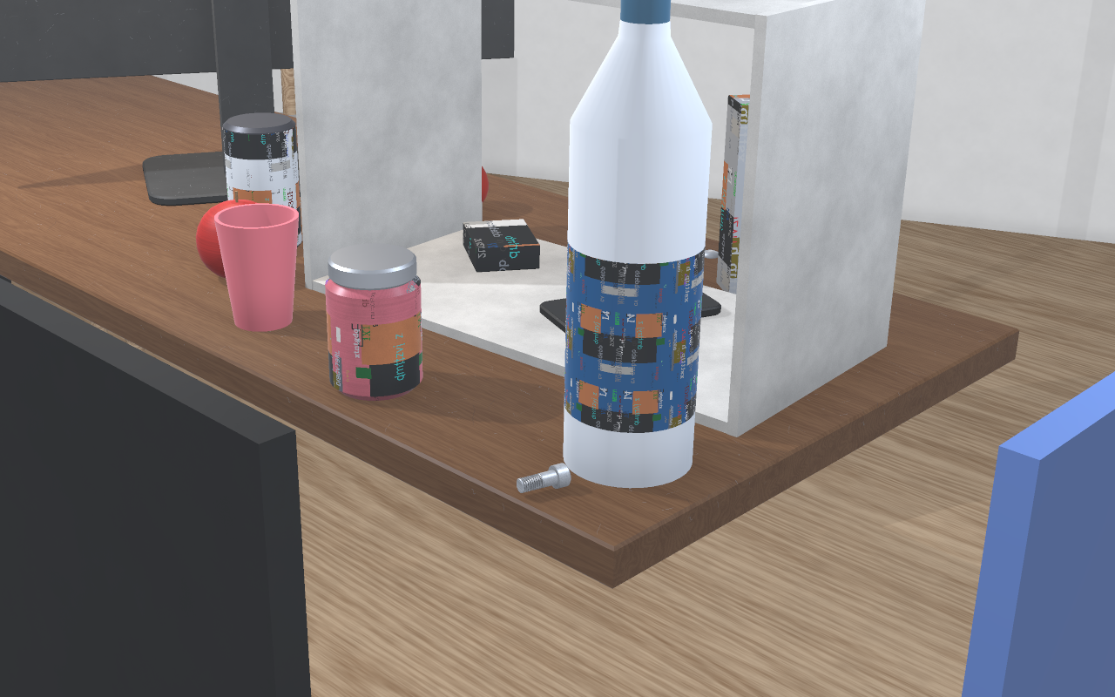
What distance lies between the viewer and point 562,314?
1.188 metres

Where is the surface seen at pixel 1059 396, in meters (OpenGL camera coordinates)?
(0.926, -0.089, -2.684)

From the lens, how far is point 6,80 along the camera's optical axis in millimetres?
1478

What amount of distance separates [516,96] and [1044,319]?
60.38 inches

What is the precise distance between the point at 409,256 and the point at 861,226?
33.7 cm

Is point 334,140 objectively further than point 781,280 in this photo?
Yes

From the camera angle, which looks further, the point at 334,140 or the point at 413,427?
the point at 334,140

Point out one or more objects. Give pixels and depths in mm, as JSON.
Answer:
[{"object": "bottle", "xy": [635, 260], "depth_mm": 890}, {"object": "bolt", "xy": [545, 479], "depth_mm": 938}]

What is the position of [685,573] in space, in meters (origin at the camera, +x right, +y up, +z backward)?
(0.185, -0.324, -2.093)

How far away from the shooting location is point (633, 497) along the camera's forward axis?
0.938 metres

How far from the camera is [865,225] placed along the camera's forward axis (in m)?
1.094

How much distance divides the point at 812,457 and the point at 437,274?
0.420 meters

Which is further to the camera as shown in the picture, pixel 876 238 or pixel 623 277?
pixel 876 238

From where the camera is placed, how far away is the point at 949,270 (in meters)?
3.319

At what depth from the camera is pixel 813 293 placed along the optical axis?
1.056 meters

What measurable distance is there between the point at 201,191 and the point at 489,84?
96.62 inches

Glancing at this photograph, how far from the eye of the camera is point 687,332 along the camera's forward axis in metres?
0.924

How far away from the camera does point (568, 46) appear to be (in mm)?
3789
